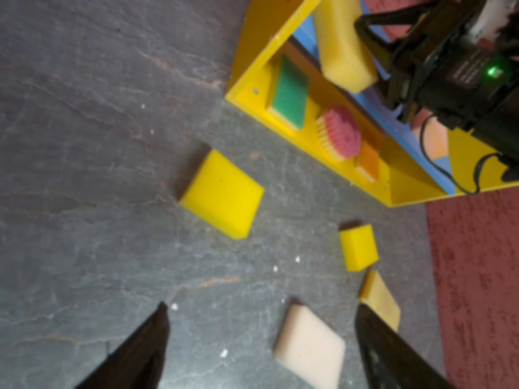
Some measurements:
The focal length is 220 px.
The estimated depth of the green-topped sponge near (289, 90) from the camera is 37 cm.
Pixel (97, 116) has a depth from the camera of 22 cm.
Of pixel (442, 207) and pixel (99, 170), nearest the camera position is pixel (99, 170).
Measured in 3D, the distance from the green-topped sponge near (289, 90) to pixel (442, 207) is 75 cm.
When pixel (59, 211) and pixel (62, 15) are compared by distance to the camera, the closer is pixel (59, 211).
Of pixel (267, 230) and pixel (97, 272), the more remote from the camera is pixel (267, 230).
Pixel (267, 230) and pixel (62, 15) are 32 cm apart.
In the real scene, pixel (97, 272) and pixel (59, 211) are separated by 6 cm, point to point.
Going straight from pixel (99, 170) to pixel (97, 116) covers 5 cm.
